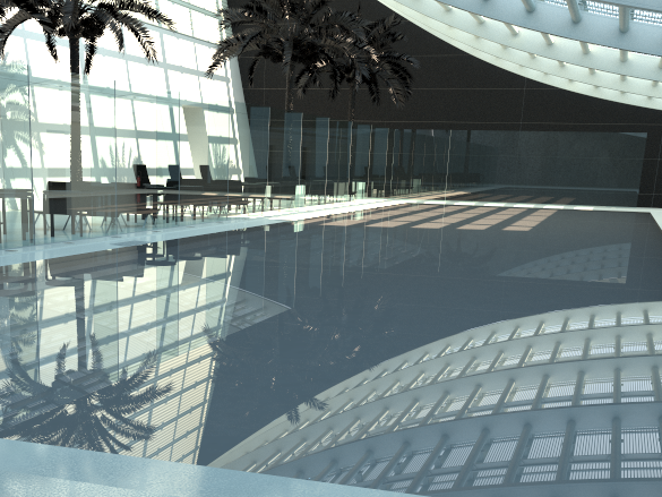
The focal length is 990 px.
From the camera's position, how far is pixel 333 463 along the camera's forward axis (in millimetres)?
4814

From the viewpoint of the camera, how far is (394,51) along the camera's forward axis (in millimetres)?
40825

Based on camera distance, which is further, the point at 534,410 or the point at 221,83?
the point at 221,83

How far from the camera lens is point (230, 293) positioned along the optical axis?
36.4ft

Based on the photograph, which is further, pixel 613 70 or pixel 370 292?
pixel 613 70

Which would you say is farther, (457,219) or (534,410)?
(457,219)

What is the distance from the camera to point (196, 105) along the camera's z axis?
21761 mm

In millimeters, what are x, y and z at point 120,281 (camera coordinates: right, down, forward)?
(-2509, 367, 11857)

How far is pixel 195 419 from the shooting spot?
5.54 meters

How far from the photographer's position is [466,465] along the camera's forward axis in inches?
193

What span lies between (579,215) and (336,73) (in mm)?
8809

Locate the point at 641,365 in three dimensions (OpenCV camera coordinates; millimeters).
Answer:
(2373, 904, 7825)

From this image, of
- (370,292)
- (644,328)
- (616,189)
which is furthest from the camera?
(616,189)

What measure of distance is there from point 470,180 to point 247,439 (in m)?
36.0

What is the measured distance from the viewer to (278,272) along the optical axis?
44.2ft

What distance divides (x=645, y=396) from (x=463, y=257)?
32.8ft

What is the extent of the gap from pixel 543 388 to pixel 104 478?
3495mm

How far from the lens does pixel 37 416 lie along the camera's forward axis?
5.45 m

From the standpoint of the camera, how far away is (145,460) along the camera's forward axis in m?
4.70

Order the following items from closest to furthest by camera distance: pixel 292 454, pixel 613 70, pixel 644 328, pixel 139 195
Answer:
pixel 292 454 → pixel 644 328 → pixel 139 195 → pixel 613 70

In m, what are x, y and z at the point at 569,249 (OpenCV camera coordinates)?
(4.34, 0.09, 19.01)

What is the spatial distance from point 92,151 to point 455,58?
26.5 m

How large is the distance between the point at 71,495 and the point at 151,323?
16.1ft
